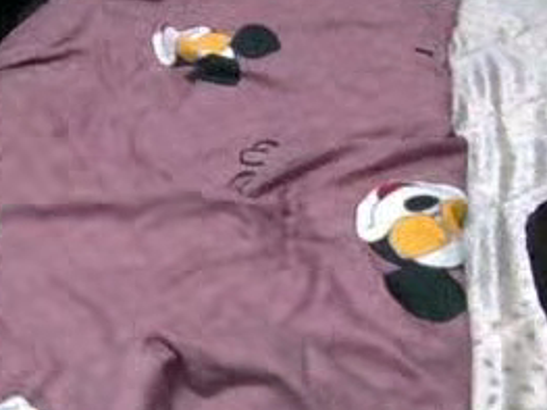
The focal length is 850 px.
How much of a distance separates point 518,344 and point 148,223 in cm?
27.4

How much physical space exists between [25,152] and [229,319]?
277mm

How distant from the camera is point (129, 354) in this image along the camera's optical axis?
0.43 metres

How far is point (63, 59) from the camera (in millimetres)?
860

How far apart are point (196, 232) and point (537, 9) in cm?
50.1

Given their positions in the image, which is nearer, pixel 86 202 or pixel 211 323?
pixel 211 323

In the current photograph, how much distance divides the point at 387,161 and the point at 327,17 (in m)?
0.26

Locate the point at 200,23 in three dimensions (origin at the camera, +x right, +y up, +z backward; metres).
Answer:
(-0.078, 0.191, -0.889)

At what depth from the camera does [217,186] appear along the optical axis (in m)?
0.67

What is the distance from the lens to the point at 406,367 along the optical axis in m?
0.53

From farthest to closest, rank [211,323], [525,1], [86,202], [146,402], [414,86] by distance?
[525,1] → [414,86] → [86,202] → [211,323] → [146,402]

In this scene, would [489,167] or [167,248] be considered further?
[489,167]

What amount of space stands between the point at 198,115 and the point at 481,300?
0.982 ft

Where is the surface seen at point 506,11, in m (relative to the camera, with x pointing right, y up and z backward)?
(0.248, 0.207, -0.922)

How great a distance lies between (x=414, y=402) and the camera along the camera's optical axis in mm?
499

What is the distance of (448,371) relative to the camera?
0.54 metres

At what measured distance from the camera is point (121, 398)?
417 mm

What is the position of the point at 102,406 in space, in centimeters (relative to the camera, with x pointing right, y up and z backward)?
(-8.4, -9.9, -41.8)

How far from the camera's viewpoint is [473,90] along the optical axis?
807 millimetres

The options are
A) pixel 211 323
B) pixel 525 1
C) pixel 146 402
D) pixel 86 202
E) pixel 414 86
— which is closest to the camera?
pixel 146 402

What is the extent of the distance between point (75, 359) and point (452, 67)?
48.4cm

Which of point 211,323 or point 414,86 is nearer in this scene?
point 211,323

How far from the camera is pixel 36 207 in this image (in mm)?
659
